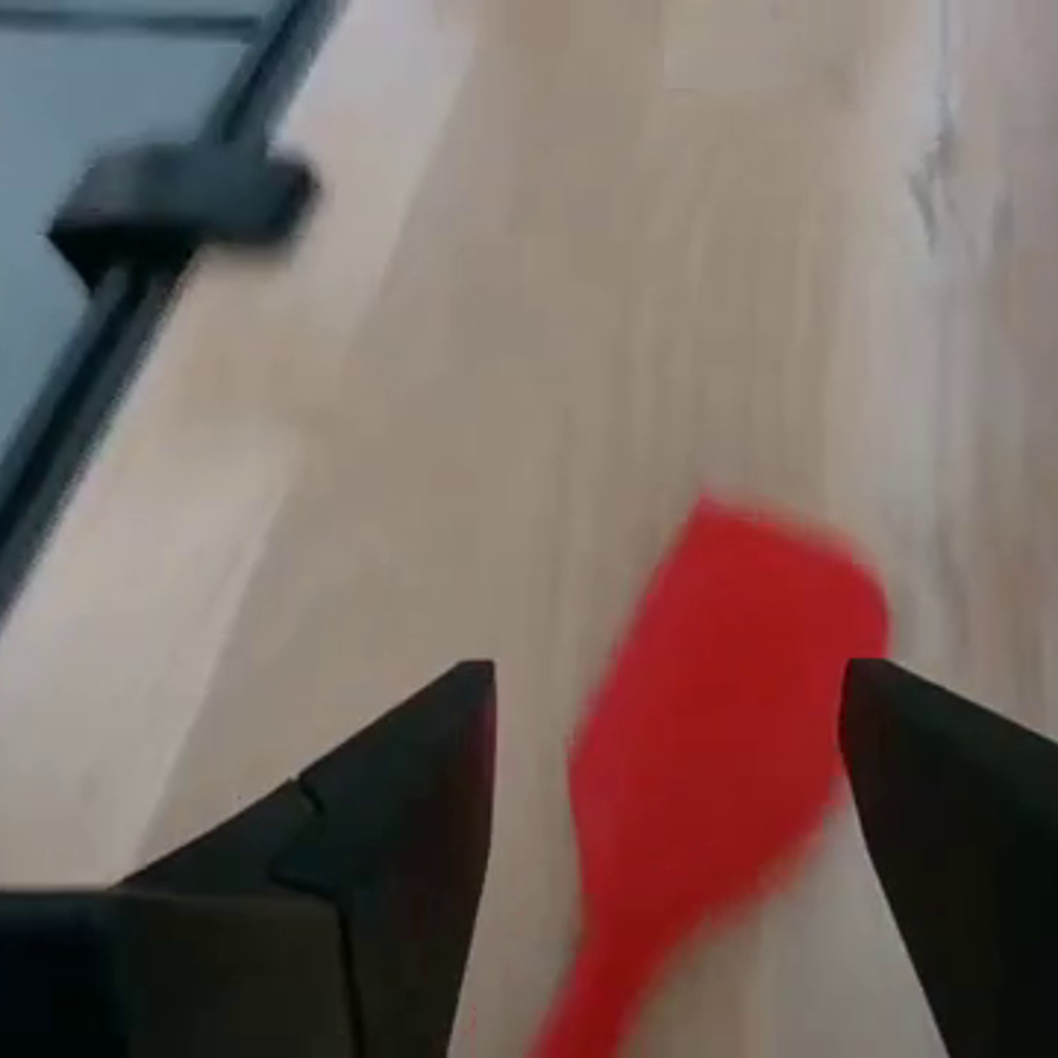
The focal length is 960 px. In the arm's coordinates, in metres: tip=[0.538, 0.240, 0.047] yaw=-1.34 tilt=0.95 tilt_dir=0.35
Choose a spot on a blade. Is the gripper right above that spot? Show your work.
Blade: pixel (733, 706)
Spot straight below the gripper: (685, 786)
Offset right in the picture ≈ 0.008 m
Offset up in the picture ≈ 0.012 m
Picture right, in the arm's axes = (cos(yaw), sin(yaw)) = (cos(-1.34), sin(-1.34)) = (0.229, -0.973)
Picture up, in the arm's axes = (-sin(yaw), cos(yaw)) = (0.973, 0.229)
Move = offset right × picture right + offset up × picture up = 0.008 × (0.229, -0.973) + 0.012 × (0.973, 0.229) = (0.014, -0.005) m
Target = tip + move = (0.538, 0.240) + (0.014, -0.005) = (0.552, 0.235) m
Length of the move = √(0.014² + (-0.005)²) = 0.015 m
Lined up (within 0.02 m)? 0.015 < 0.02, so yes
